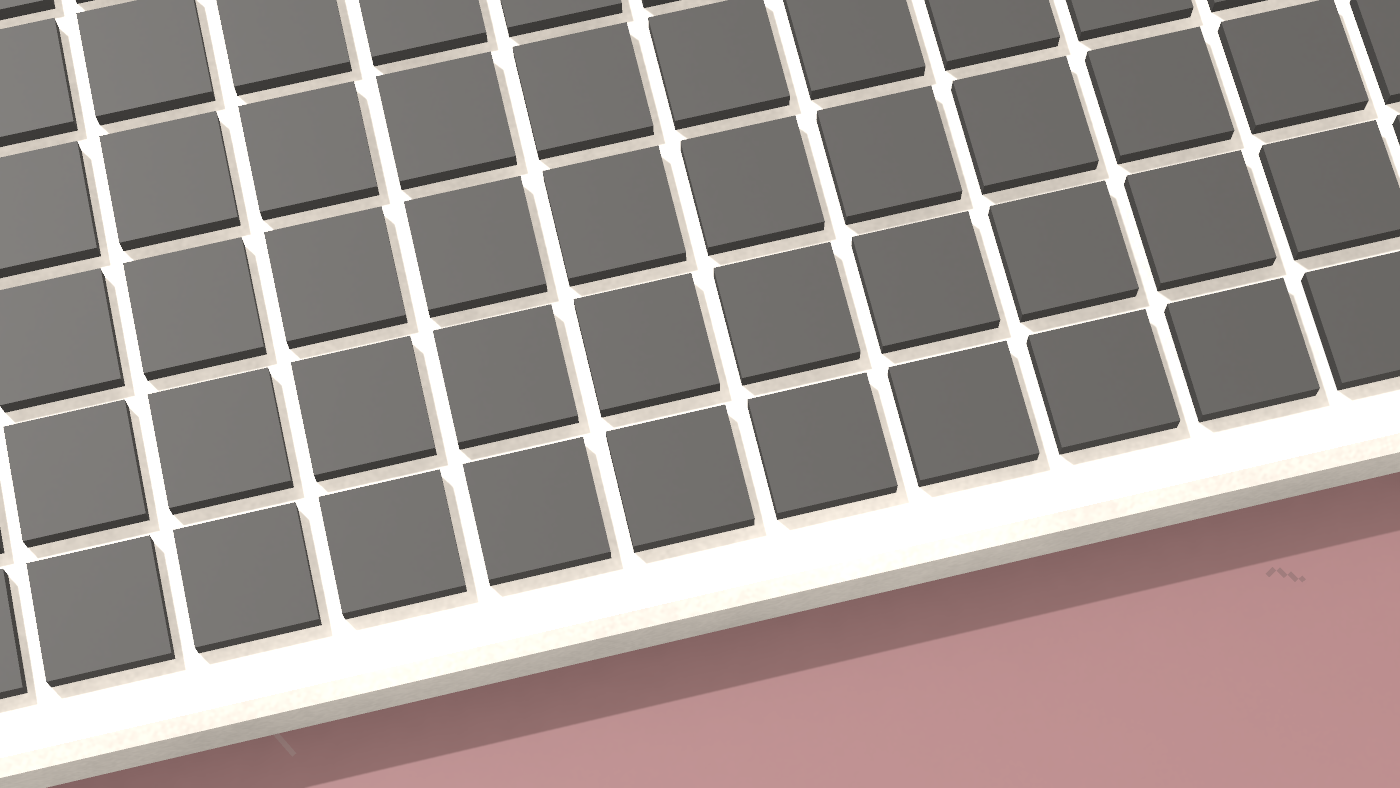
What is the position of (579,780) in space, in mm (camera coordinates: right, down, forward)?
(-16, 50, 377)

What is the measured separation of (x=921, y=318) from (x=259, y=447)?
3.47 inches

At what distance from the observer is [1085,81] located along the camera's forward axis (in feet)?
1.298

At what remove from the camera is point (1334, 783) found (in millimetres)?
377

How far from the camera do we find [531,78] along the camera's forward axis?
39.3cm

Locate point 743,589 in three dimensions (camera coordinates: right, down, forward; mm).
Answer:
(6, 25, 372)

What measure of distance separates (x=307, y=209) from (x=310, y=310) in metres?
0.016

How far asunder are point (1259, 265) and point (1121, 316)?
2.1cm

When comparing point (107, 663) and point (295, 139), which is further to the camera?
point (295, 139)

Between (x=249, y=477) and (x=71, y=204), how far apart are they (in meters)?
0.046

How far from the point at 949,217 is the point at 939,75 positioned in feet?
0.074

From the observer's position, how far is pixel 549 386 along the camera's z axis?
14.87 inches

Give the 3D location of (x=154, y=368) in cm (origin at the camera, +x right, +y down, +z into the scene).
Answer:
(-7.1, -0.3, 37.9)

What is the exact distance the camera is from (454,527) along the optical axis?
1.228 feet

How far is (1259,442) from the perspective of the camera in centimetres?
37.8

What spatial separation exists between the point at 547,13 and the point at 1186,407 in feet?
0.334

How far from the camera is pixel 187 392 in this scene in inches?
14.86

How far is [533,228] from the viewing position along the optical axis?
0.388 metres

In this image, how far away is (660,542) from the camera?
372mm
